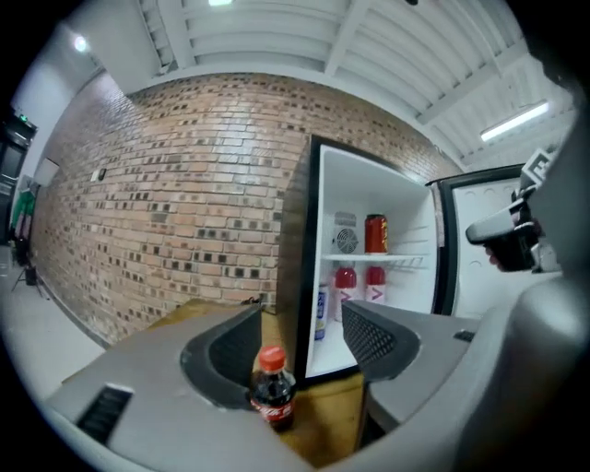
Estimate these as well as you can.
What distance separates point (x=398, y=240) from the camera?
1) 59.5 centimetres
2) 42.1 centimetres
2) 42.1 centimetres
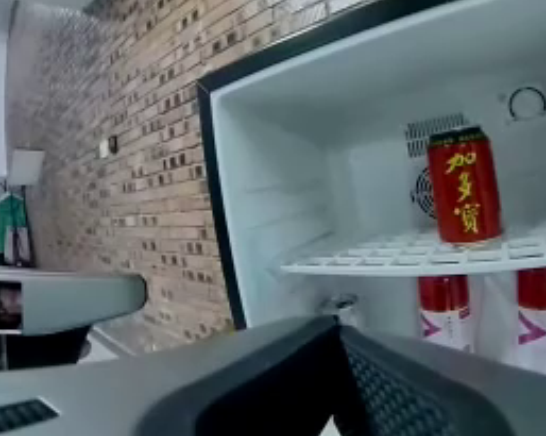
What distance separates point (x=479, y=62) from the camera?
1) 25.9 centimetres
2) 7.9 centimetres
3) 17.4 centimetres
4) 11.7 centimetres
1) 25.9 centimetres
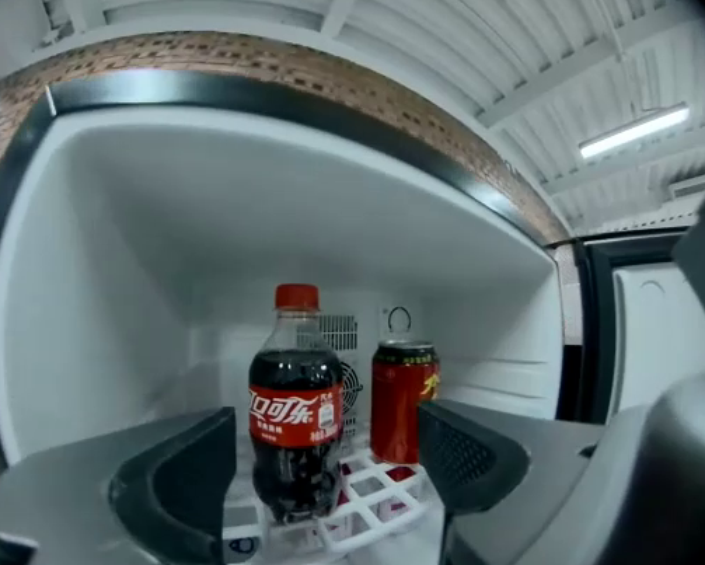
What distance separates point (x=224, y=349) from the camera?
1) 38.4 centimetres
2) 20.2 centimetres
2) 20.2 centimetres
